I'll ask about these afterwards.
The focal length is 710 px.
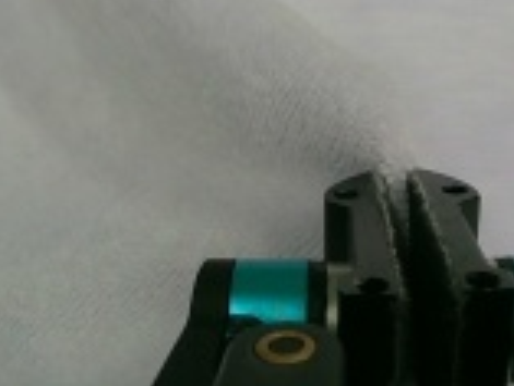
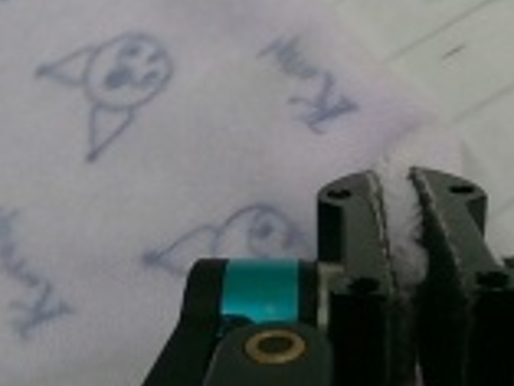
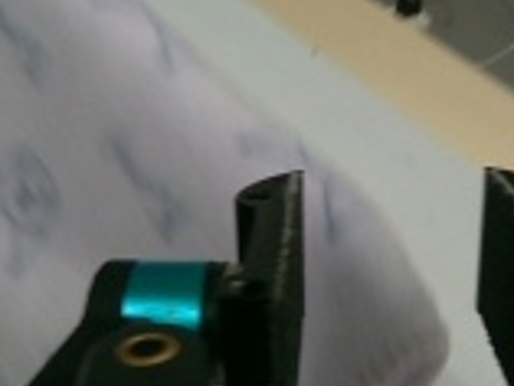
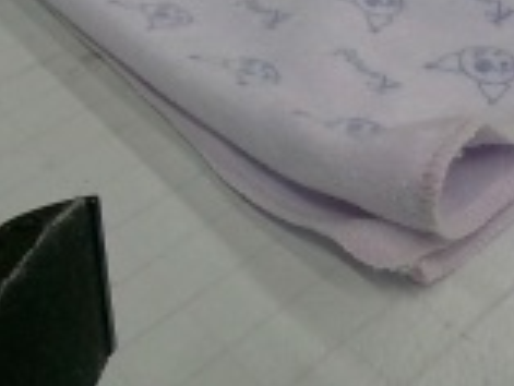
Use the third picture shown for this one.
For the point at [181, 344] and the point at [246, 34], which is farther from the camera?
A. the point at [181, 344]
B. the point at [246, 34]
B
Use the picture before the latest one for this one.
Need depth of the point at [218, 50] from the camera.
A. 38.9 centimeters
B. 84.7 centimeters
A
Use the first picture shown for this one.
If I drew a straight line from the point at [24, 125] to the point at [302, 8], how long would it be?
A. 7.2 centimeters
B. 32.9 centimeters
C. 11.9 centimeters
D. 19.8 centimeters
A
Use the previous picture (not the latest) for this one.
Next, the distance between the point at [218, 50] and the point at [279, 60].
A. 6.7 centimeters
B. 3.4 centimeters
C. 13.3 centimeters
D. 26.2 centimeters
B
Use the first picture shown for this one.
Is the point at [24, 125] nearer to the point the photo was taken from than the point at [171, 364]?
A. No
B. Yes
A
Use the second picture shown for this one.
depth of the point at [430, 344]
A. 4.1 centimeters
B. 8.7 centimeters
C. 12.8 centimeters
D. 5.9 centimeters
B
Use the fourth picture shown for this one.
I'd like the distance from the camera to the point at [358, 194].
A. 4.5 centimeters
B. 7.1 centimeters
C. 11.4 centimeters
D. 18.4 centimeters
D
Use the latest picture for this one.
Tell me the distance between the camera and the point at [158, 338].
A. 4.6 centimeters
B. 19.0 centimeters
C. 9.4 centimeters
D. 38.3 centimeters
B
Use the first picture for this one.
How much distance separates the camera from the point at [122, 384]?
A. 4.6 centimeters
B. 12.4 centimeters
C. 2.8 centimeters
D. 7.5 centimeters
B
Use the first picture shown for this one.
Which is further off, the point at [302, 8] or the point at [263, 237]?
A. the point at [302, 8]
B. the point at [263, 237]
A
